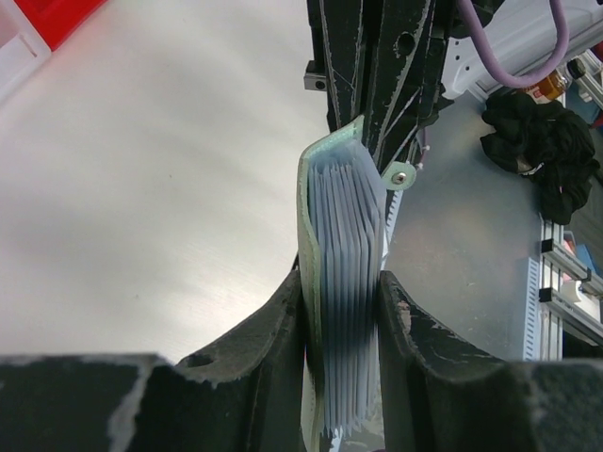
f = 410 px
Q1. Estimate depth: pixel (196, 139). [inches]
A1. 19.5 in

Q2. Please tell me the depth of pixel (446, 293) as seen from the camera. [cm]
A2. 62.6 cm

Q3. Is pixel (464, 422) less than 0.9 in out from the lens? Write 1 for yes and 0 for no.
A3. 0

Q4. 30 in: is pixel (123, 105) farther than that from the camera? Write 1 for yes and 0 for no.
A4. 0

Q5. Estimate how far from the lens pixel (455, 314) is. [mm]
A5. 622 mm

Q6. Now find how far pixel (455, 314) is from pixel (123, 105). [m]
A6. 0.537 m

